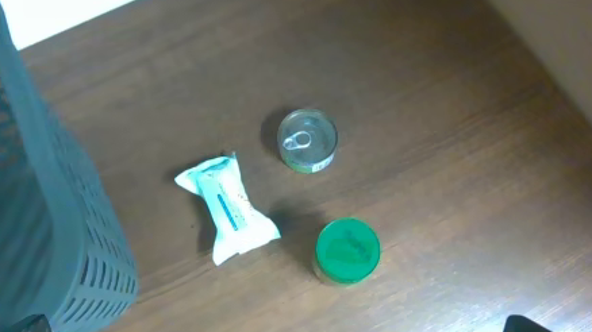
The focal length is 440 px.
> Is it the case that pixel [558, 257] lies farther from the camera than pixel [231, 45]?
no
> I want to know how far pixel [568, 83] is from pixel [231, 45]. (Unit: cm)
46.3 cm
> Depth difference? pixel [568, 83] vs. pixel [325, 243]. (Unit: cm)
15.4 cm
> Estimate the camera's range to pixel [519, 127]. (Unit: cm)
59.3 cm
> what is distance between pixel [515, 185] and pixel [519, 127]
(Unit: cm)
8.3 cm
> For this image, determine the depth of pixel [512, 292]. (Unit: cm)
51.9 cm
